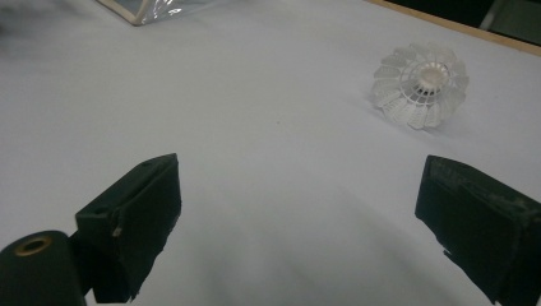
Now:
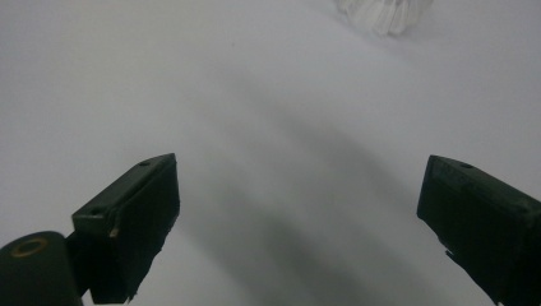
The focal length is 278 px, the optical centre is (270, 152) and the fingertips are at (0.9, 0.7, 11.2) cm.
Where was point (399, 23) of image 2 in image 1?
[433, 119]
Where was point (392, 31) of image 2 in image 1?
[427, 125]
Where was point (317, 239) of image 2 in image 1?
out of view
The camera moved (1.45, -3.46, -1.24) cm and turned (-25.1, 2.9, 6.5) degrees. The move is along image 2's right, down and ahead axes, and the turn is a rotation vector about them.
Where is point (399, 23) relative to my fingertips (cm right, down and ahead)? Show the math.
Same point in image 1: (433, 119)
Lens distortion: small
Without the rotation = (433, 119) rotated by (25.1, -2.9, -6.5) degrees = (429, -39)
Disparity in y = -39 - 23 = -62 px
Pixels from centre = -39 - 152 = -191 px
Depth = (focal length * move down - pixels from centre * move ahead) / disparity = (278 * (-3.46) - (-191) * (-1.24)) / (-62) = (-961.88 - 236.84) / (-62) = -1198.72 / (-62) = 19.3 cm
Right of the camera = (x - centre x) * depth / focal length = (399 - 270) * 19.3 / 278 = 9.0 cm
Down from the camera = (y - centre y) * depth / focal length = (23 - 152) * 19.3 / 278 = -9.0 cm
From the fingertips = (right, down, depth) - fingertips = (9.0, -9.0, 19.3) - (0.9, 0.7, 11.2) = (8.1, -9.7, 8.1) cm
Between the fingers? no
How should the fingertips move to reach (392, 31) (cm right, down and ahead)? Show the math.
Same point in image 1: (427, 125)
Lens distortion: small
Without the rotation = (427, 125) rotated by (25.1, -2.9, -6.5) degrees = (421, -31)
Disparity in y = -31 - 31 = -62 px
Pixels from centre = -31 - 152 = -183 px
Depth = (focal length * move down - pixels from centre * move ahead) / disparity = (278 * (-3.46) - (-183) * (-1.24)) / (-62) = (-961.88 - 226.92) / (-62) = -1188.8 / (-62) = 19.2 cm
Right of the camera ~ 8.5 cm
Down from the camera ~ -8.5 cm
From the fingertips = (right, down, depth) - fingertips = (8.5, -8.5, 19.2) - (0.9, 0.7, 11.2) = (7.6, -9.2, 8.0) cm
Between the fingers? no
